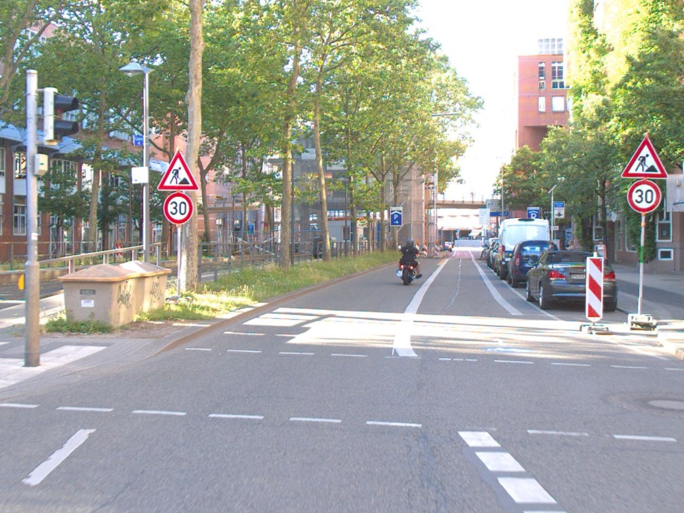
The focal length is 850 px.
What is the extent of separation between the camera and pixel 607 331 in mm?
14775

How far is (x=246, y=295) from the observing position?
2034cm

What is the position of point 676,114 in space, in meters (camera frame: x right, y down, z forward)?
(10.67, -4.30, 26.96)

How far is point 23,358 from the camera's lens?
10547 mm

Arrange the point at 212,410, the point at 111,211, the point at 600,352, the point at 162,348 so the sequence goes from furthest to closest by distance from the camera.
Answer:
the point at 111,211 → the point at 600,352 → the point at 162,348 → the point at 212,410

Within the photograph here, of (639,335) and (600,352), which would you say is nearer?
(600,352)

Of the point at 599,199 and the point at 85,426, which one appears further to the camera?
the point at 599,199

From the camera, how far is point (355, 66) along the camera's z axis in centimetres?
4240

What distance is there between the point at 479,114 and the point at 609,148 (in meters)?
37.6

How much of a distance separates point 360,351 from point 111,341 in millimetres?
3503

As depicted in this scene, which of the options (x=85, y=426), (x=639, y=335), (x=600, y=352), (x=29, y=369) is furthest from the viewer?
(x=639, y=335)

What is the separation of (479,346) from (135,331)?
527 cm

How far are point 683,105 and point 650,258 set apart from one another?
15.1 metres

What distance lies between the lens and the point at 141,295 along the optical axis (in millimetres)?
14470

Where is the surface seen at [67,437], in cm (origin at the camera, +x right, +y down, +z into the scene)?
(-212, 133, 657)

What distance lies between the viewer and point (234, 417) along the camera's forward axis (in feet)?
24.2

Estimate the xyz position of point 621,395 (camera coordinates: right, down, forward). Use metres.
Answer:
(2.89, 1.37, 8.82)

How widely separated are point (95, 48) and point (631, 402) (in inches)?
1563

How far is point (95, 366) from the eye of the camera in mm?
9950

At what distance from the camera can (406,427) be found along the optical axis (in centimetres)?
709

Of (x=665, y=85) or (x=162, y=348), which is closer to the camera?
(x=162, y=348)

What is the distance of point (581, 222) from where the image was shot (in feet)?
187

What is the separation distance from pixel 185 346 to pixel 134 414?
15.1ft
